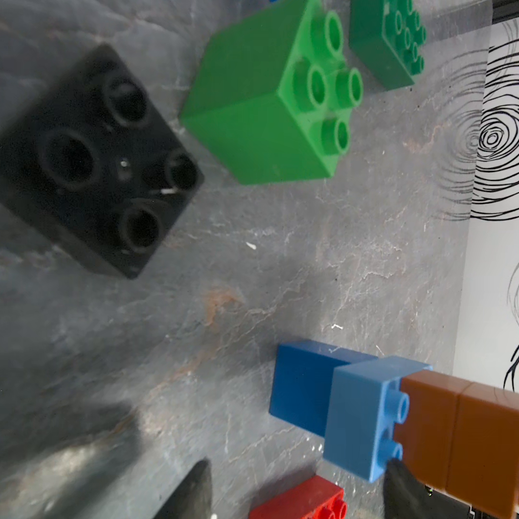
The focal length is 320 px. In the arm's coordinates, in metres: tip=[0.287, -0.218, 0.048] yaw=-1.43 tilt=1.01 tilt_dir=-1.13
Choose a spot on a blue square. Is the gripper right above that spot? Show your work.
Blue square: at (367, 405)
Going straight down, the gripper lands at: (202, 424)
Error right in the picture ≈ 0.026 m
Error up in the picture ≈ 0.011 m
Picture right, in the arm's axes = (cos(yaw), sin(yaw)) = (cos(-1.43), sin(-1.43)) = (0.140, -0.990)
Picture up, in the arm's axes = (-sin(yaw), cos(yaw)) = (0.990, 0.140)
Move = error right × picture right + error up × picture up = 0.026 × (0.140, -0.990) + 0.011 × (0.990, 0.140) = (0.015, -0.024) m
Target = tip + move = (0.287, -0.218) + (0.015, -0.024) = (0.302, -0.242) m
Length of the move = √(0.015² + (-0.024)²) = 0.028 m
Lined up (within 0.02 m)? 0.028 ≥ 0.02, so no
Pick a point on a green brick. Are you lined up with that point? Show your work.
Green brick: at (275, 96)
Going straight down, the gripper lands at: (202, 424)
Error right in the picture ≈ 0.000 m
Error up in the picture ≈ 0.096 m
Picture right, in the arm's axes = (cos(yaw), sin(yaw)) = (cos(-1.43), sin(-1.43)) = (0.140, -0.990)
Picture up, in the arm's axes = (-sin(yaw), cos(yaw)) = (0.990, 0.140)
Move = error right × picture right + error up × picture up = 0.000 × (0.140, -0.990) + 0.096 × (0.990, 0.140) = (0.095, 0.013) m
Target = tip + move = (0.287, -0.218) + (0.095, 0.013) = (0.382, -0.205) m
Length of the move = √(0.095² + 0.013²) = 0.096 m
Lined up (within 0.02 m)? 0.096 ≥ 0.02, so no
